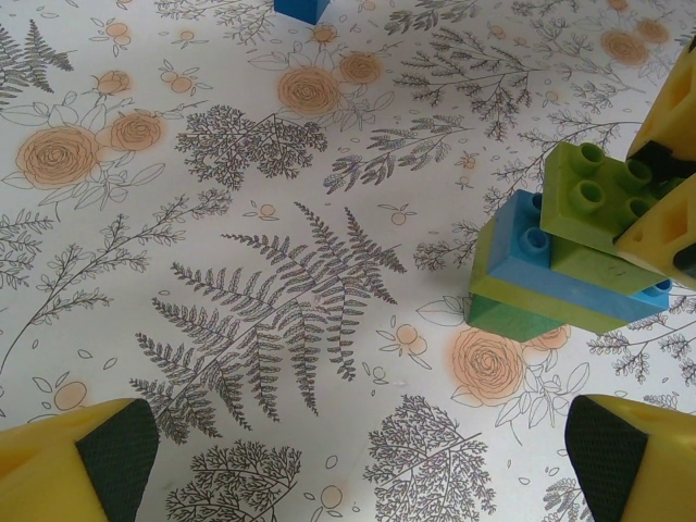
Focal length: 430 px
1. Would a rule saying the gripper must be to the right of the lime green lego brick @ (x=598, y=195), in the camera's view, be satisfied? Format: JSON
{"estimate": "no"}
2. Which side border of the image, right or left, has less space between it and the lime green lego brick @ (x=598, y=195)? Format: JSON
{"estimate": "right"}
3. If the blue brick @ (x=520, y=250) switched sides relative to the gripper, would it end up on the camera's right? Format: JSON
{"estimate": "no"}
